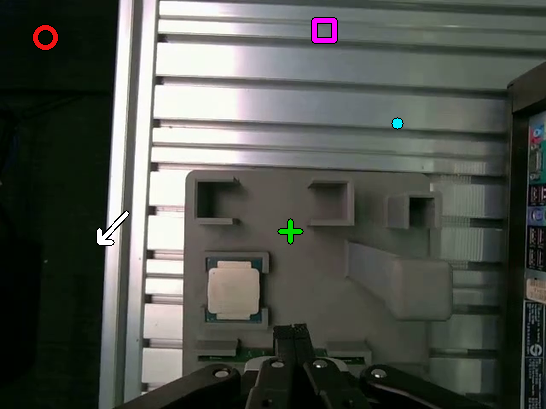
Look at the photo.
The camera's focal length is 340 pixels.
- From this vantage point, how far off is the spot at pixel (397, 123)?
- approx. 30.8 centimeters
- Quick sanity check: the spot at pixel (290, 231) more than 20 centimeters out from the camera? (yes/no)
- yes
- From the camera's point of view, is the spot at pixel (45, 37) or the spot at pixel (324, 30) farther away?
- the spot at pixel (45, 37)
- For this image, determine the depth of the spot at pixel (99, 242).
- approx. 113.3 centimeters
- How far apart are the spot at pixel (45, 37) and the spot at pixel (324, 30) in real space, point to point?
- approx. 122.2 centimeters
